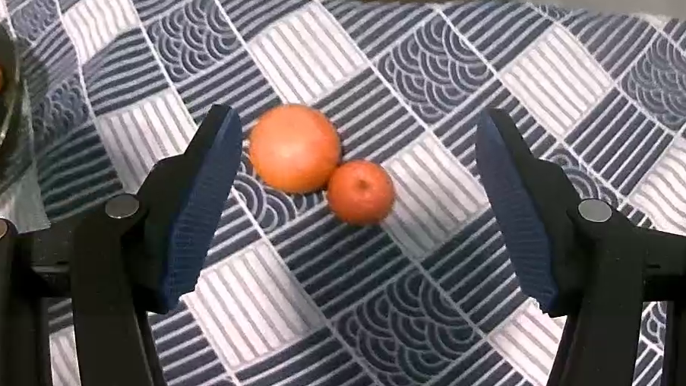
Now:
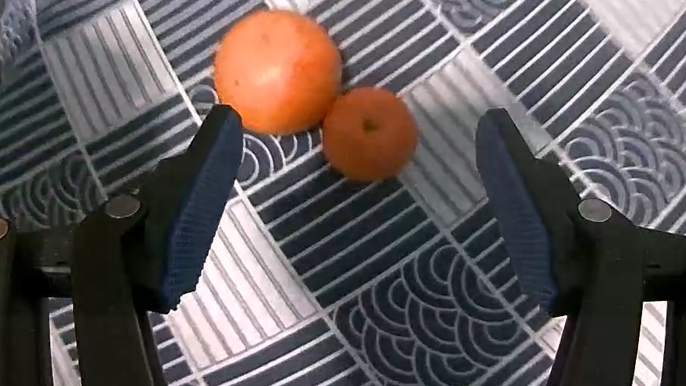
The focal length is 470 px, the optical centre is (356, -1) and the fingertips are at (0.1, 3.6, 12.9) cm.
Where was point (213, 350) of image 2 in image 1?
[243, 354]
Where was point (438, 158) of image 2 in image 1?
[410, 211]
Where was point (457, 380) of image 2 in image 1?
[429, 369]
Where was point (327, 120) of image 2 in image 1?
[330, 182]
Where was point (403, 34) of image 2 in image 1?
[383, 123]
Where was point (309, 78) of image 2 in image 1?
[315, 152]
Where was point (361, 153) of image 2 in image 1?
[355, 204]
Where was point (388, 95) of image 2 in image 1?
[374, 165]
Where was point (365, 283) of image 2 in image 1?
[358, 299]
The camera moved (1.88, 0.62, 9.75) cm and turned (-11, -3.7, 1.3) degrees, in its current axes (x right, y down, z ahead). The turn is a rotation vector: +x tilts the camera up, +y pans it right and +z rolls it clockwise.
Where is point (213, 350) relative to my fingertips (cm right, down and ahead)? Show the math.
Same point in image 1: (243, 354)
Lens distortion: too large to triangulate
Estimated depth ≈ 17.5 cm
Right of the camera ≈ -7.0 cm
Down from the camera ≈ 17.3 cm
From the fingertips = (right, down, depth) - fingertips = (-7.0, 17.3, 17.5) - (0.1, 3.6, 12.9) = (-7.1, 13.7, 4.6) cm
Between the fingers? no
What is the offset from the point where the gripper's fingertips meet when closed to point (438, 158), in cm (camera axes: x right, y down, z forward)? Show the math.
Same point in image 1: (410, 211)
Lens distortion: too large to triangulate
Estimated depth ≈ 22.8 cm
Right of the camera ≈ 4.2 cm
Down from the camera ≈ 8.1 cm
From the fingertips = (right, down, depth) - fingertips = (4.2, 8.1, 22.8) - (0.1, 3.6, 12.9) = (4.1, 4.5, 9.9) cm
Between the fingers? no
